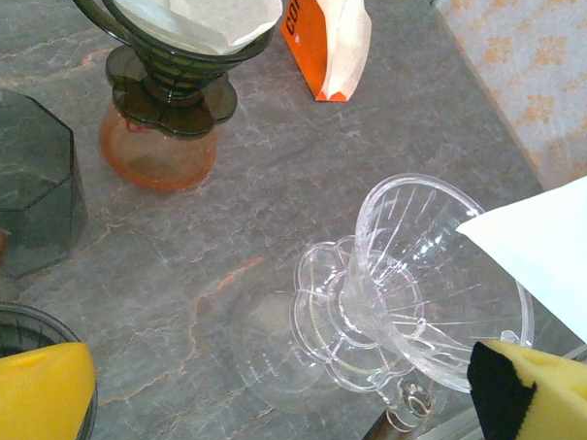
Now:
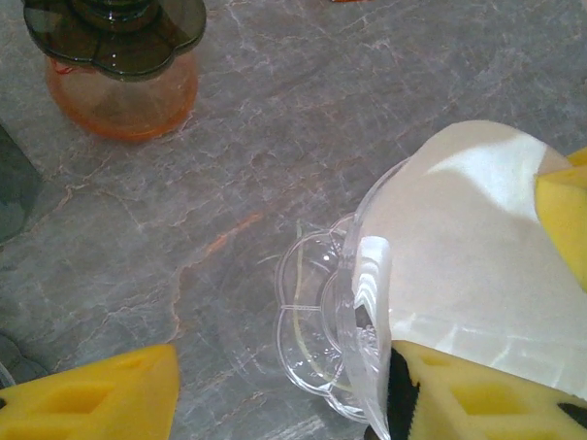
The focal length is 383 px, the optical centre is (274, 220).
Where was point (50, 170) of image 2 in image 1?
[94, 211]
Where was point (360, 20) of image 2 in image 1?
[337, 116]
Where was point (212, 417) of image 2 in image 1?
[223, 432]
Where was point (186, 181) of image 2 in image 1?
[204, 226]
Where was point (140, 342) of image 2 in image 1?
[161, 360]
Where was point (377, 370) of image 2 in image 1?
moved
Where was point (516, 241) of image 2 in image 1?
[464, 241]
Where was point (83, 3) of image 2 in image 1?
[156, 85]
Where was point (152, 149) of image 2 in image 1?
[177, 200]
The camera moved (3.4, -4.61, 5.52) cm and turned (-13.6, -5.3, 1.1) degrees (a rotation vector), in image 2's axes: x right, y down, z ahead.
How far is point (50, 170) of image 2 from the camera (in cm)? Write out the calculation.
Same point in image 1: (94, 211)
Lens distortion: small
Corrected for the turn = (94, 211) rotated by (13.6, 5.3, -1.1) degrees = (130, 123)
Shift in x = 130 - 50 = 80 px
Pixels from centre = 130 - 274 = -144 px
Depth = (focal length × move right - pixels from centre × move ahead) / shift = (383 × 3.4 - (-144) × 5.52) / 80 = (1302.2 - (-794.88)) / 80 = 2097.08 / 80 = 26.2 cm
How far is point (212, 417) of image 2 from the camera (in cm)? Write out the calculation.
Same point in image 1: (223, 432)
Lens distortion: small
Corrected for the turn = (223, 432) rotated by (13.6, 5.3, -1.1) degrees = (265, 325)
Shift in y = 325 - 417 = -92 px
Pixels from centre = 325 - 220 = 105 px
Depth = (focal length × move down - pixels from centre × move ahead) / shift = (383 × (-4.61) - 105 × 5.52) / (-92) = (-1765.63 - 579.6) / (-92) = -2345.23 / (-92) = 25.5 cm
